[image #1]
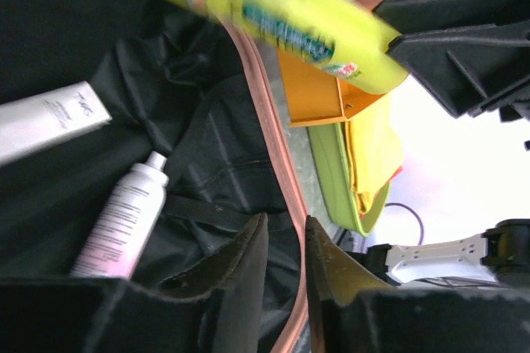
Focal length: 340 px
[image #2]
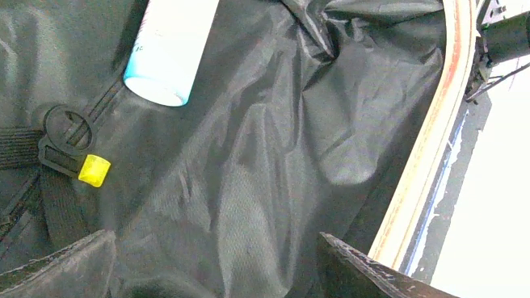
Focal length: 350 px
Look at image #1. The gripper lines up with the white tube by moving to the left.
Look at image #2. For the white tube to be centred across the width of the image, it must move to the right.
